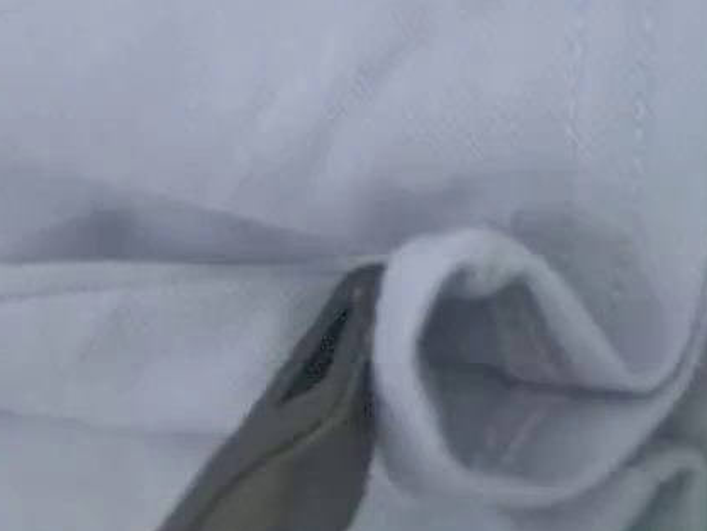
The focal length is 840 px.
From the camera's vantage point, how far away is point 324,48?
3.96 inches

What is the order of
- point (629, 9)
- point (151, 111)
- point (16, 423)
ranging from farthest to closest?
point (16, 423), point (151, 111), point (629, 9)

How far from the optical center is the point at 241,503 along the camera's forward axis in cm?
7.6

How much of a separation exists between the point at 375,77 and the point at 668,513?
0.061 m

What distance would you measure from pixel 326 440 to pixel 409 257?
0.072ft

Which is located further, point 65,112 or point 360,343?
point 65,112

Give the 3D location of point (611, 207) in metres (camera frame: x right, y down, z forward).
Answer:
(0.028, -0.006, 0.089)

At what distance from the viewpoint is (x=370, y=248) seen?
0.343ft

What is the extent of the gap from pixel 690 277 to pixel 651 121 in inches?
0.70

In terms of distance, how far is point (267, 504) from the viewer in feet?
0.250

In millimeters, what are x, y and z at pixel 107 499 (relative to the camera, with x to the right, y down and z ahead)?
(-33, 32, 129)

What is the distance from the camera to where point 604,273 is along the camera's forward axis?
0.091m

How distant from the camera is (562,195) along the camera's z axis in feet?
0.298

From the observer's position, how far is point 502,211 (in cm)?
9.5

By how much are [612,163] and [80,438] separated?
0.084m

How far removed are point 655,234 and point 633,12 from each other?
2.4 centimetres

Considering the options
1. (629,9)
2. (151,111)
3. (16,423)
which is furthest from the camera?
(16,423)

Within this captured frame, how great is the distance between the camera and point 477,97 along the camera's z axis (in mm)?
92

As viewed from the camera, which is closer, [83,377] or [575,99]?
[575,99]

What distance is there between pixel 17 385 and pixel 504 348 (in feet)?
0.222

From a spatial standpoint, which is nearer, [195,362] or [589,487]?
[589,487]

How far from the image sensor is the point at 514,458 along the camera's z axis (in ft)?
0.314

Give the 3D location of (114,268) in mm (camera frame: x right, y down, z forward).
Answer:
(-30, 0, 119)
